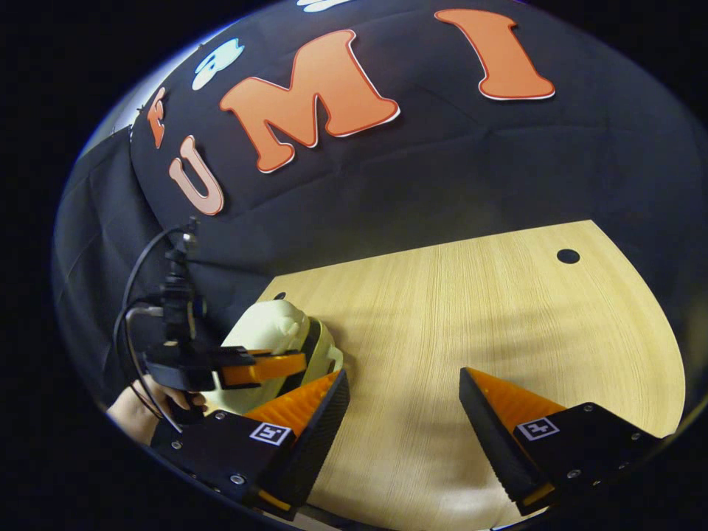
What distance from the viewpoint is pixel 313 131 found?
1.355 feet

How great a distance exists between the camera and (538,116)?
25.1 cm

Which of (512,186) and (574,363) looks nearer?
(574,363)

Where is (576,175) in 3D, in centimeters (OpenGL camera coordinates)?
(45.5, 23.2, -30.0)

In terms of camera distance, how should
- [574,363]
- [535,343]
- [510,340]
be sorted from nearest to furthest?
[574,363] → [535,343] → [510,340]

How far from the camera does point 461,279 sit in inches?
18.07

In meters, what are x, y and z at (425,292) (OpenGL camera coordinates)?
(0.151, -0.065, -0.482)

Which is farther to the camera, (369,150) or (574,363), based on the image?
(369,150)

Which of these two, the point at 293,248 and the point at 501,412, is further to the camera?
the point at 293,248

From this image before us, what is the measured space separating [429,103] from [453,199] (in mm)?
243

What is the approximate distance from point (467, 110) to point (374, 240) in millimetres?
426

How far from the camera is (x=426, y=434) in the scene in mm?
244

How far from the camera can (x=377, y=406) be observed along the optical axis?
320 millimetres

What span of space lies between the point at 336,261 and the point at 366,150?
395 millimetres

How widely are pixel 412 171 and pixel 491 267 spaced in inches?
11.18

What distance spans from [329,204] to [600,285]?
0.628m

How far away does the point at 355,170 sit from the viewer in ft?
1.550

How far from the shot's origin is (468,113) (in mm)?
308

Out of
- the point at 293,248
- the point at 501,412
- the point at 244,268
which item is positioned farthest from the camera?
the point at 244,268

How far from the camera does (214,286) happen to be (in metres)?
0.843

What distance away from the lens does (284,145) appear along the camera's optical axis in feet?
1.481

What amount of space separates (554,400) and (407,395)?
22.8 centimetres

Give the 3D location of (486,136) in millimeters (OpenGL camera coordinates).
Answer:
(231, 281, -331)
